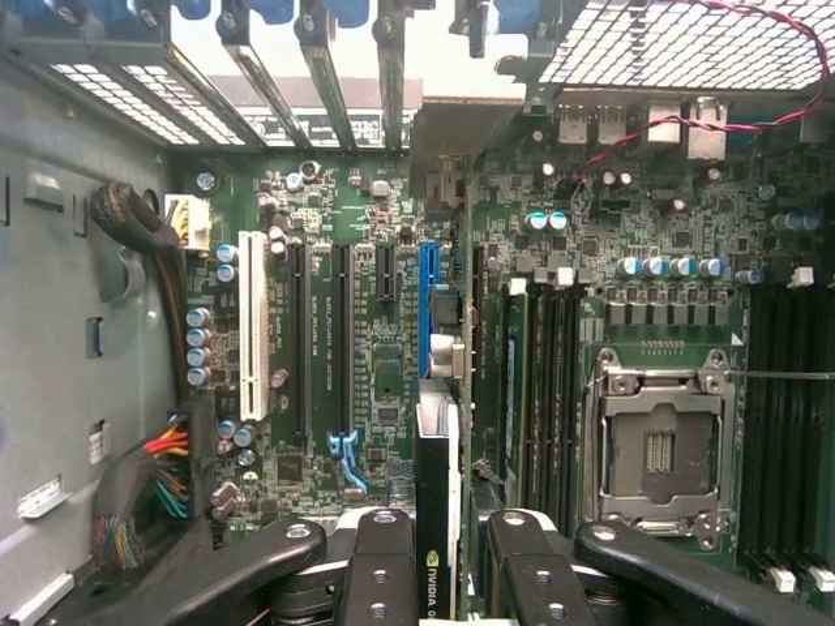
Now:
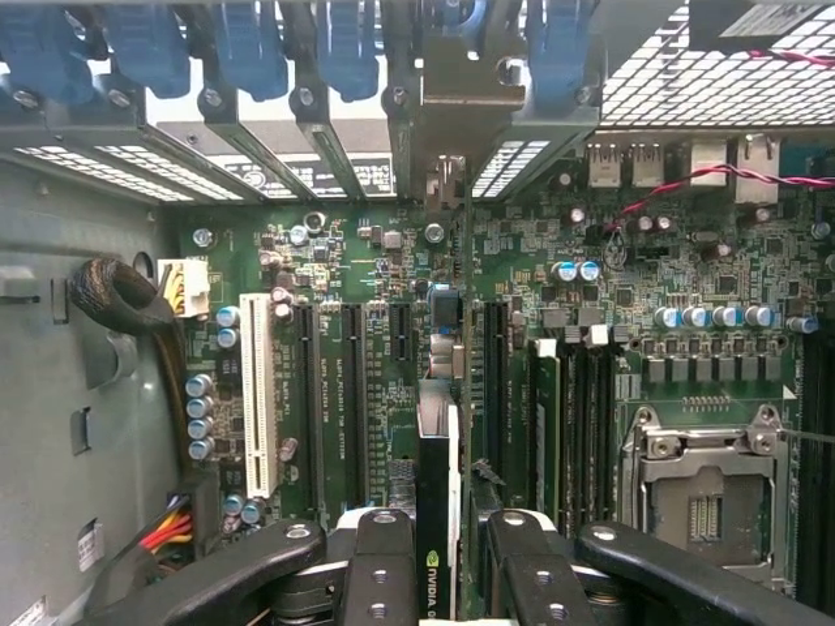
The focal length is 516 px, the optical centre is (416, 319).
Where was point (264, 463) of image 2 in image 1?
[257, 388]
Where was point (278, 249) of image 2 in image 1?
[275, 194]
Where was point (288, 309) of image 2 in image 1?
[283, 248]
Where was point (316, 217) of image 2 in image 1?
[311, 165]
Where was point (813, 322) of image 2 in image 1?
[758, 274]
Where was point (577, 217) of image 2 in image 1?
[548, 170]
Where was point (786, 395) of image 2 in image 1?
[734, 342]
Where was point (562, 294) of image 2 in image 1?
[534, 243]
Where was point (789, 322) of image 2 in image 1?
[738, 275]
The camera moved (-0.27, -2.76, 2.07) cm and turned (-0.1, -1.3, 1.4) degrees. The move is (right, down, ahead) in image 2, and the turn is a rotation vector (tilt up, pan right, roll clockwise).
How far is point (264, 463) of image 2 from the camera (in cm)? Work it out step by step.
Same point in image 1: (257, 388)
Lens distortion: small
With the camera's turn undone = (257, 388) rotated by (0.1, 1.3, -1.4) degrees = (271, 390)
Shift in y = 390 - 463 = -73 px
Pixels from centre = 390 - 319 = 71 px
Depth = (focal length × move down - pixels from centre × move ahead) / shift = (516 × (-2.76) - 71 × 2.07) / (-73) = (-1424.16 - 146.97) / (-73) = -1571.13 / (-73) = 21.5 cm
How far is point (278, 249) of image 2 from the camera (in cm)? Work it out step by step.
Same point in image 1: (275, 194)
Lens distortion: small
With the camera's turn undone = (275, 194) rotated by (0.1, 1.3, -1.4) degrees = (284, 197)
Shift in y = 197 - 249 = -52 px
Pixels from centre = 197 - 319 = -122 px
Depth = (focal length × move down - pixels from centre × move ahead) / shift = (516 × (-2.76) - (-122) × 2.07) / (-52) = (-1424.16 - (-252.54)) / (-52) = -1171.62 / (-52) = 22.5 cm
